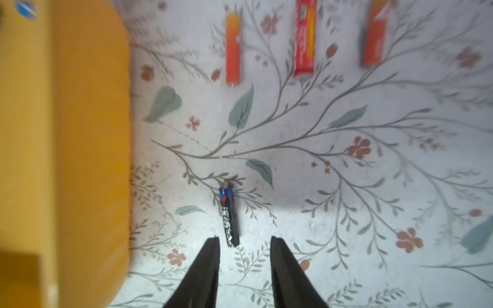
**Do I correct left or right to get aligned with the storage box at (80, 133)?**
left

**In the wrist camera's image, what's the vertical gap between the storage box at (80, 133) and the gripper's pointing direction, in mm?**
56 up

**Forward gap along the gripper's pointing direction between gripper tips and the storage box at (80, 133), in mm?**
18

